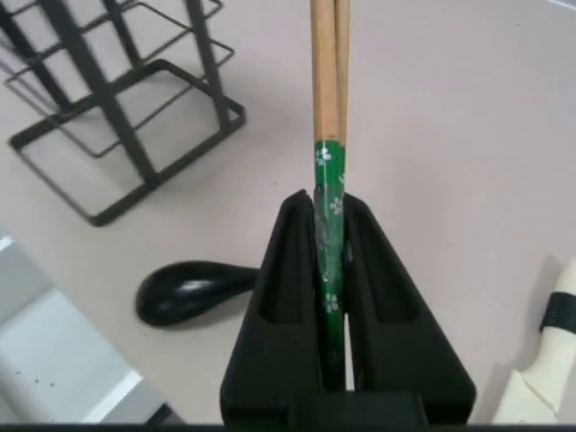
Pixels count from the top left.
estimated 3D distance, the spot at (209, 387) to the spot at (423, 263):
6.0 inches
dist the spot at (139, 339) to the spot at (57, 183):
5.5 inches
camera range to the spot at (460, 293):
9.6 inches
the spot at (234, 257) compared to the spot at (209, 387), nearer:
the spot at (209, 387)
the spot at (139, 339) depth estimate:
8.8 inches
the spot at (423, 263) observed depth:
10.1 inches
